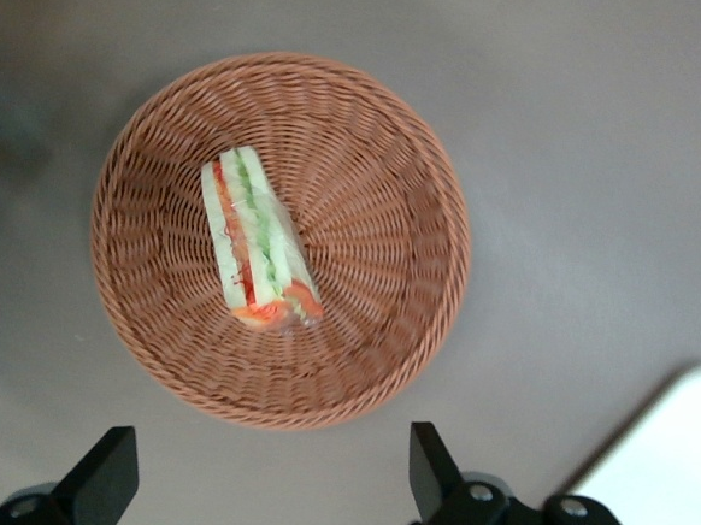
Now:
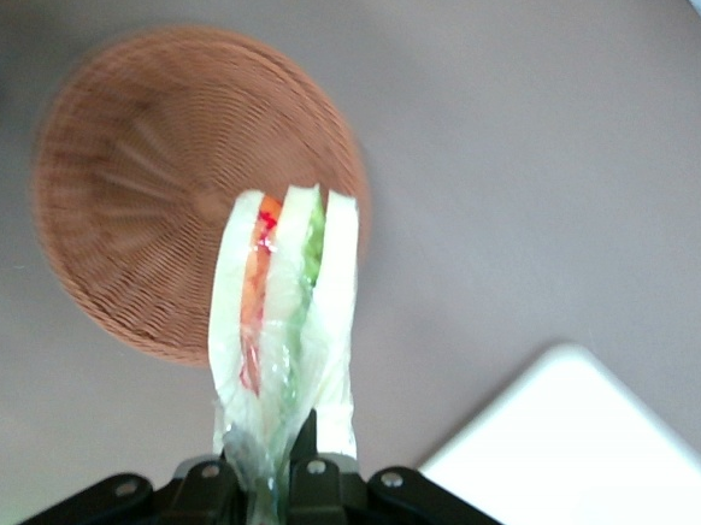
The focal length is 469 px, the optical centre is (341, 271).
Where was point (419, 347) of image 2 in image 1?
[529, 383]
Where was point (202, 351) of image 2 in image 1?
[291, 413]
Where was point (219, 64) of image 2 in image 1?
[287, 93]
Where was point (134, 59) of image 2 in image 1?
[194, 99]
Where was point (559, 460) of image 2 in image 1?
out of view
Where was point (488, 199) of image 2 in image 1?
[593, 208]
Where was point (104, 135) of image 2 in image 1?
[163, 185]
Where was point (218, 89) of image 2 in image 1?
[284, 121]
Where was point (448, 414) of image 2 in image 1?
[568, 456]
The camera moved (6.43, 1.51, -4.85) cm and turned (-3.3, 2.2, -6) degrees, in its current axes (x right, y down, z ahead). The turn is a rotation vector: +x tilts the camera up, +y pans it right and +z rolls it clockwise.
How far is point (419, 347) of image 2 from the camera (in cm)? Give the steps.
Same point in image 1: (529, 383)
Lens distortion: small
With the camera's turn undone = (529, 383) rotated by (3.3, -2.2, 6) degrees = (495, 371)
Parallax in x = 495 - 419 = 76 px
Pixels from centre = 495 - 341 = 154 px
Depth = (focal length * move right - pixels from centre * move ahead) / parallax = (469 * 6.43 - 154 * (-4.85)) / 76 = (3015.67 - (-746.9)) / 76 = 3762.57 / 76 = 49.5 cm
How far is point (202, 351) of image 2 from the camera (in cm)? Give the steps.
Same point in image 1: (291, 413)
Lens distortion: small
With the camera's turn undone = (291, 413) rotated by (3.3, -2.2, 6) degrees = (261, 378)
Parallax in x = 261 - 202 = 59 px
Pixels from centre = 261 - 341 = -80 px
Depth = (focal length * move right - pixels from centre * move ahead) / parallax = (469 * 6.43 - (-80) * (-4.85)) / 59 = (3015.67 - 388) / 59 = 2627.67 / 59 = 44.5 cm
